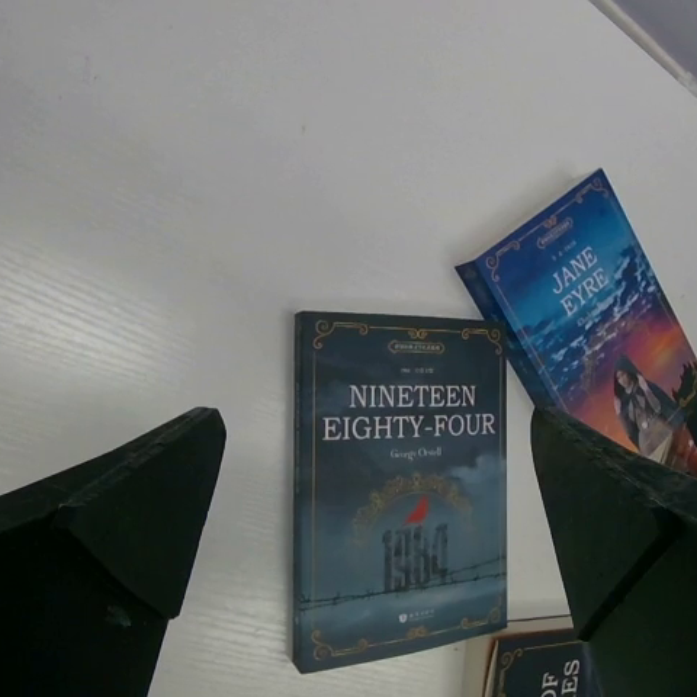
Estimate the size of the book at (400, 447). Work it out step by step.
Physical size ≈ 20.7 cm
Edge pixels: (400, 317), (400, 654)
Size in the image = 654 − 317 = 337 px
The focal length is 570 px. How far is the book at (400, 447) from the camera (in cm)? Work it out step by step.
Distance from the camera = focal length × physical size / size in the image = 570 × 20.7 / 337 = 35.0 cm
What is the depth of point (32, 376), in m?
0.28
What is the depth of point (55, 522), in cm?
7.9
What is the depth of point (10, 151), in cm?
28.3
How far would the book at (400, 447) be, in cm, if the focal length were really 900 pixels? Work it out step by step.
Distance from the camera = focal length × physical size / size in the image = 900 × 20.7 / 337 = 55.3 cm
